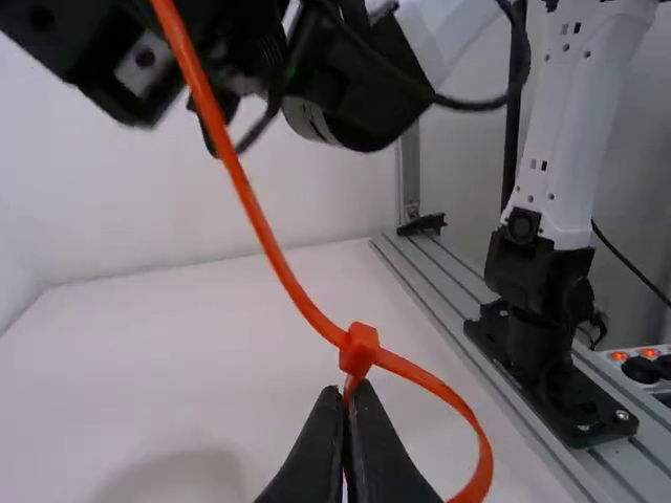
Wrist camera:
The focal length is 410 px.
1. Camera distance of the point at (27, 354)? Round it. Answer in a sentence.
The depth is 0.61 m.
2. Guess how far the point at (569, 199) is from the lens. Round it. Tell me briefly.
Approximately 0.34 m.
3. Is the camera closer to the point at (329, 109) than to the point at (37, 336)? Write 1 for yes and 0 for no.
1
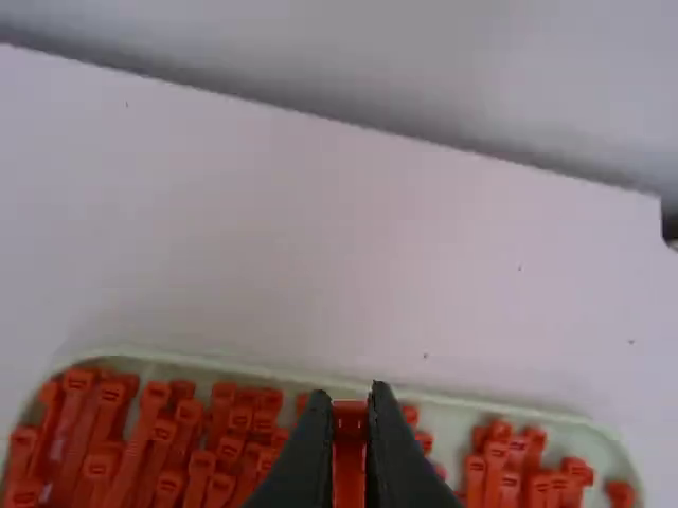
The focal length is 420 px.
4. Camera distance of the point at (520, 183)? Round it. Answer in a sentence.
The depth is 0.23 m.
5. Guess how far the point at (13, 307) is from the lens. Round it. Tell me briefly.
Approximately 0.17 m.
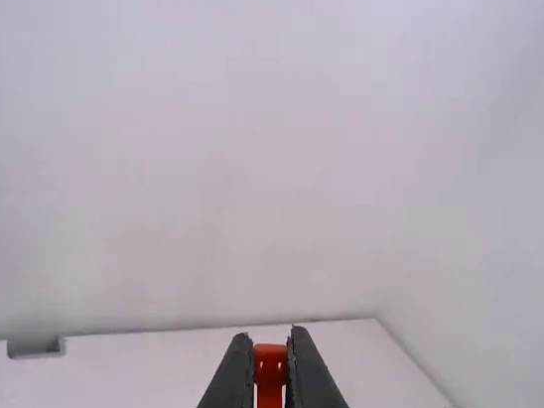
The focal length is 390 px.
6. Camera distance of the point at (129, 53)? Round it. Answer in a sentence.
The depth is 0.39 m.
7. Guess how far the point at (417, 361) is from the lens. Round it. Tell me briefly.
Approximately 0.93 m.
